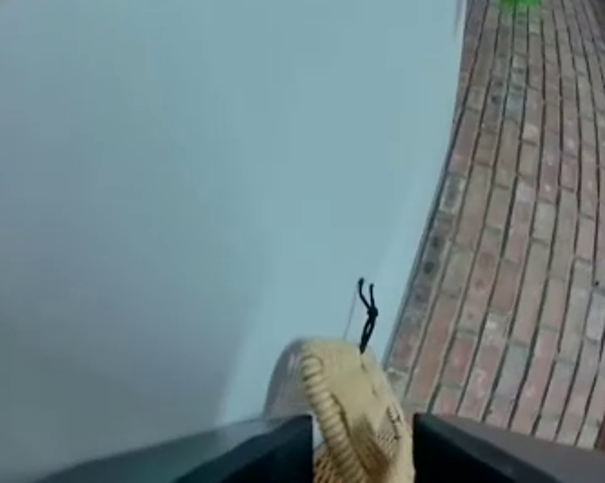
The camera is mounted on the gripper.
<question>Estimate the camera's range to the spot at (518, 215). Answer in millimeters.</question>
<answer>504</answer>
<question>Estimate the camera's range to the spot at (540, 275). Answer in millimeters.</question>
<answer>443</answer>
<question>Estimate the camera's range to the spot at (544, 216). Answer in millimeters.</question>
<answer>480</answer>
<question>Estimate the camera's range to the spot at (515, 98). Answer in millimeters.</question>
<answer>609</answer>
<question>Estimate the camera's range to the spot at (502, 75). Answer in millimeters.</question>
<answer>651</answer>
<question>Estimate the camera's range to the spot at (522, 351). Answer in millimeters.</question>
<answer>406</answer>
